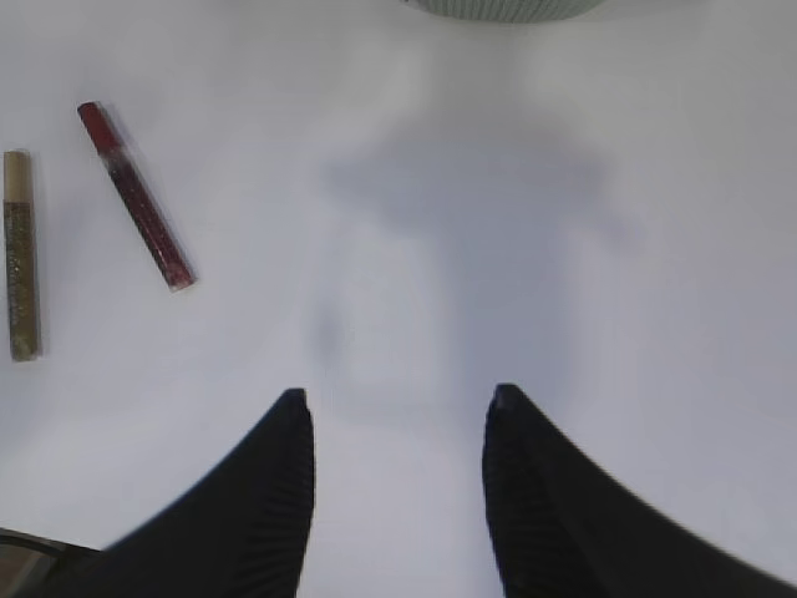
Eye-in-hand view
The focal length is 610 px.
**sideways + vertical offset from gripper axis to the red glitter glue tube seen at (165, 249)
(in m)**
0.136m left; 0.067m down

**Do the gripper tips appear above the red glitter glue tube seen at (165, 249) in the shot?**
No

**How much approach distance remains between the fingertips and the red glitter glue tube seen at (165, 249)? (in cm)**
About 25.1cm

